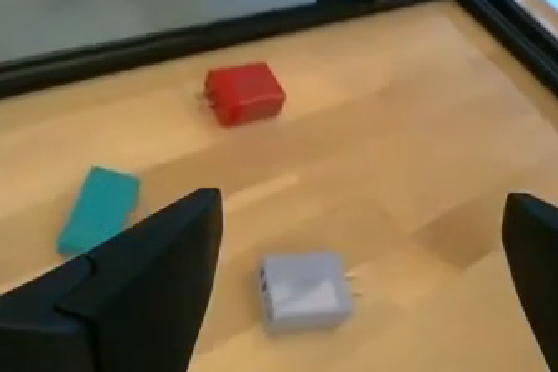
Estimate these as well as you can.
If the teal block at (108, 198) were nudged slightly to the left from the camera's view, would the teal block at (108, 198) and the red block at (244, 92) end up further apart or closer together?
Further apart
Starting at the middle of the photo, does the path to the teal block at (108, 198) head away from or towards the right border?
Away from
Which side of the photo, bottom or top, should a crop start from so that the teal block at (108, 198) disappears before the red block at (244, 92)?
Bottom
